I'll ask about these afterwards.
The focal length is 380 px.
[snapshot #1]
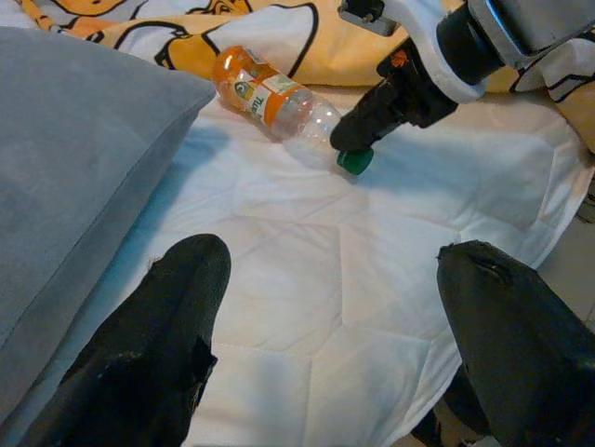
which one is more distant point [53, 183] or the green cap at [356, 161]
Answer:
The green cap at [356, 161].
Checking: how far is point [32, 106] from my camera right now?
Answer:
21.7 cm.
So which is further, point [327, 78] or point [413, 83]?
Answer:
Point [327, 78].
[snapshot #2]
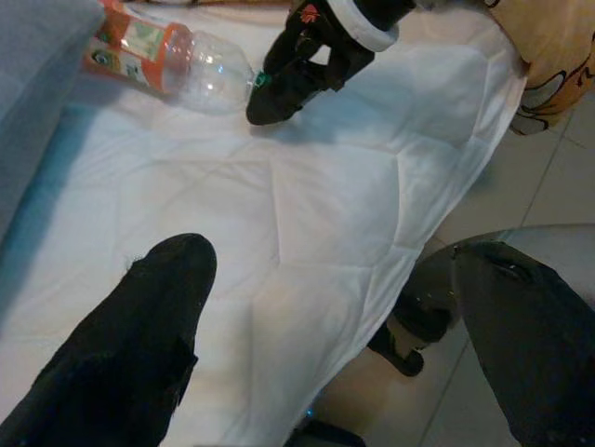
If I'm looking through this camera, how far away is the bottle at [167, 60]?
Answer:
28.0 cm.
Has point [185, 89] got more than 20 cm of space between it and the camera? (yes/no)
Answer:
Yes.
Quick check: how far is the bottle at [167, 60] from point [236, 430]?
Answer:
25.7 cm.
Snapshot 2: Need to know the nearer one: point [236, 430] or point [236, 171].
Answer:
Point [236, 430].
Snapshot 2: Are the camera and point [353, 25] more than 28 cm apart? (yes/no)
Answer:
No.
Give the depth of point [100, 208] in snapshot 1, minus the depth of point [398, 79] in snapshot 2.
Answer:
-11.7 cm.
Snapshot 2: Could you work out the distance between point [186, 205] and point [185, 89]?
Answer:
10.1 cm.
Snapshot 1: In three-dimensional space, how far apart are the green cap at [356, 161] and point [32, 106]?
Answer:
22.5 cm.
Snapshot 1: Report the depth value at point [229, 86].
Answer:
36.0 cm.
